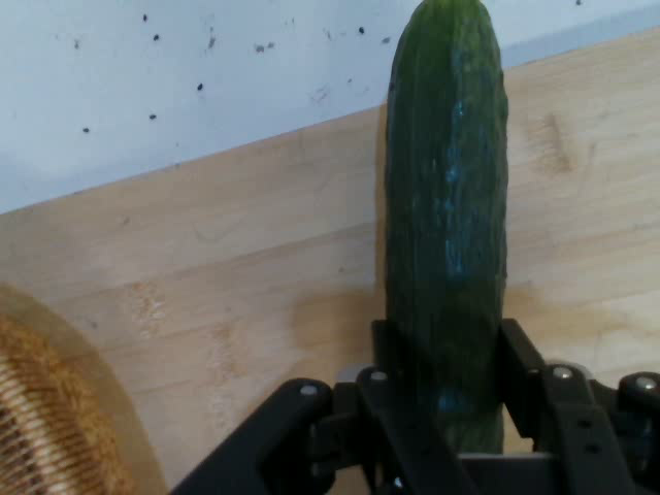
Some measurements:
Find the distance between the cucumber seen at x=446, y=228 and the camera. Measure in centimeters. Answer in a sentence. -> From where the picture was taken, the cucumber seen at x=446, y=228 is about 16.2cm away.
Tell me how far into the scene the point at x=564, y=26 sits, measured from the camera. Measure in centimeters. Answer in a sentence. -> The point at x=564, y=26 appears at a camera distance of 25.7cm.
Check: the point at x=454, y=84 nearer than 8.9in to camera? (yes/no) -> Yes
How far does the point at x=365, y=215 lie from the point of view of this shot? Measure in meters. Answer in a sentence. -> Seen from the camera, the point at x=365, y=215 lies at a depth of 0.256m.
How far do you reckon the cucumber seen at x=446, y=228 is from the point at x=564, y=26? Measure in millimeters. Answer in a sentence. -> Measured point to point, the cucumber seen at x=446, y=228 and the point at x=564, y=26 are 144mm apart.
